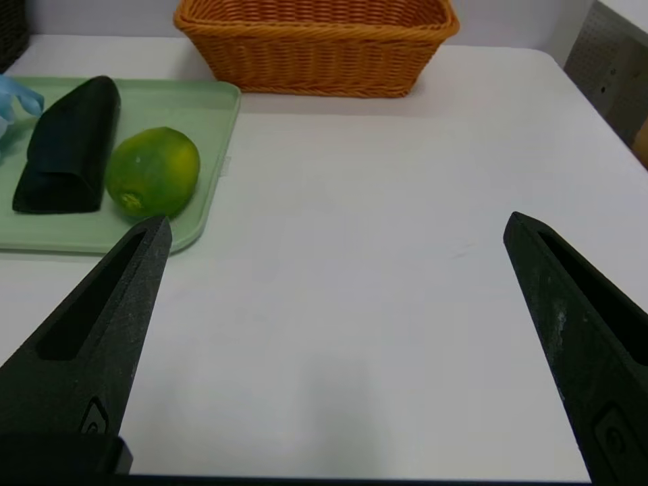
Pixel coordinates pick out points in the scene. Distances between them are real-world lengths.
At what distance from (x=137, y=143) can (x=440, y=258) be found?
237 mm

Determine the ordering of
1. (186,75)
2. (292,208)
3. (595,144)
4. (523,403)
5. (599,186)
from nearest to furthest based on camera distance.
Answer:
(523,403)
(292,208)
(599,186)
(595,144)
(186,75)

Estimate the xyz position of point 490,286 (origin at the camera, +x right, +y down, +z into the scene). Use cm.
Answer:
(11.6, 3.1, 31.3)

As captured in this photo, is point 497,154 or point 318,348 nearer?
point 318,348

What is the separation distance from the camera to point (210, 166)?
39.7 centimetres

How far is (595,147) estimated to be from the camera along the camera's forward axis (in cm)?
44.9

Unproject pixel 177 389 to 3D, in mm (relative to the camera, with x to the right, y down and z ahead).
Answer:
(-84, 85, 247)

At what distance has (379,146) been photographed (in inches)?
17.09

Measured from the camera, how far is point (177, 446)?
0.740ft

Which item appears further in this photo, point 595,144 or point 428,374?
point 595,144

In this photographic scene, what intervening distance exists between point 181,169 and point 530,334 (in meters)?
0.265

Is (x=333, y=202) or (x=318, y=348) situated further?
(x=333, y=202)

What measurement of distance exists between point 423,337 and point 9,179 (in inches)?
14.62

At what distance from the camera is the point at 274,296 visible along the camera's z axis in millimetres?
298

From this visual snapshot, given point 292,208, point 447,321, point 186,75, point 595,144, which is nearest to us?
point 447,321

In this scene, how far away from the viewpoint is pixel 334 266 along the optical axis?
31.9 cm

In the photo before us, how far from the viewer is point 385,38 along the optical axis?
42.6 cm

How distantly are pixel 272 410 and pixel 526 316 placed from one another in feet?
0.581

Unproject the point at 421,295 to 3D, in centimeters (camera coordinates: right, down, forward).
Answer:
(6.6, 3.6, 30.5)

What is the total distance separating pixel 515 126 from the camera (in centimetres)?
47.2

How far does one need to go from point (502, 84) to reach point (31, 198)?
1.698 ft

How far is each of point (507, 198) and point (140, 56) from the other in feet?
1.591

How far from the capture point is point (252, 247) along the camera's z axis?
33.0 cm
